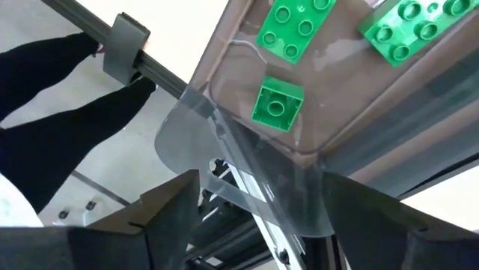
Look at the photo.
If the green brick at (406, 22) had been mistakenly moved to exactly where the green block at (280, 98) is, which way would it need to go back in the image, left or right?
[A] left [B] right
B
After a 180-degree roll of the camera about its lens axis, is the green brick at (406, 22) pictured to the right or left of the green block at (280, 98)?
[A] left [B] right
A
